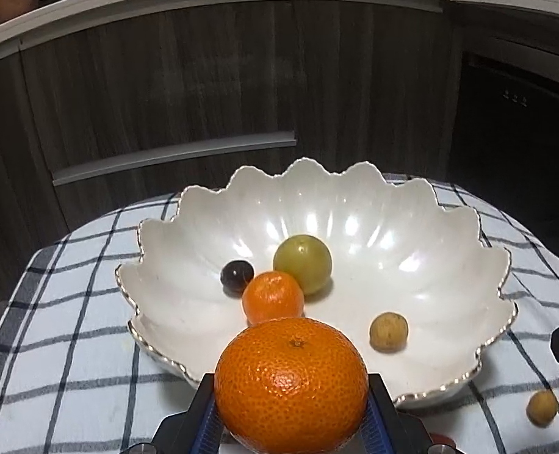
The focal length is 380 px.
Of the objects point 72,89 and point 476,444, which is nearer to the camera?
point 476,444

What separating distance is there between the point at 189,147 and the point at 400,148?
0.51m

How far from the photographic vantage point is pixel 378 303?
0.947 ft

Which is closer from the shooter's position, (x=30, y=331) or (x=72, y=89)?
(x=30, y=331)

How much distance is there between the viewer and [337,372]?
9.0 centimetres

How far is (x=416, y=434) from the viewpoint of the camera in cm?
7.4

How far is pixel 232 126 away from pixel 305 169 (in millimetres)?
478

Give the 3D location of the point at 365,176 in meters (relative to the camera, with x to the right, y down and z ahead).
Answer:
(0.085, -0.052, 0.367)

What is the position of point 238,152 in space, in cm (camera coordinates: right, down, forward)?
(-9.3, -17.1, 83.9)

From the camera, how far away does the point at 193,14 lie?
2.168ft

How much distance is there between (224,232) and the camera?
1.131 ft

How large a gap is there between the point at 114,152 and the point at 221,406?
80.4 cm

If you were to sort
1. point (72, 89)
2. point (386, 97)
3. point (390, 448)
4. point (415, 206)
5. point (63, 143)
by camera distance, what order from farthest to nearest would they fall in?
point (386, 97) → point (63, 143) → point (72, 89) → point (415, 206) → point (390, 448)

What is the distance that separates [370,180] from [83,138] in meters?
0.66

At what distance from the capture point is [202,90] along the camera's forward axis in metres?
0.75

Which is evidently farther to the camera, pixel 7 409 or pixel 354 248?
pixel 354 248

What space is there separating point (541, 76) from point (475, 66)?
209 millimetres

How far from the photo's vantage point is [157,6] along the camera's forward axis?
0.63m

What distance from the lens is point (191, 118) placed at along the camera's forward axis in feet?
2.56

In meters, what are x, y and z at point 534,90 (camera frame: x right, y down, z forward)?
(0.468, -0.280, 0.552)

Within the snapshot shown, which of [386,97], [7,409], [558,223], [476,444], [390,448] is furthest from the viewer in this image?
[386,97]

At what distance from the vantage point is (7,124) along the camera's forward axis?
0.67m

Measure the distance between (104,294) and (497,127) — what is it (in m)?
0.78
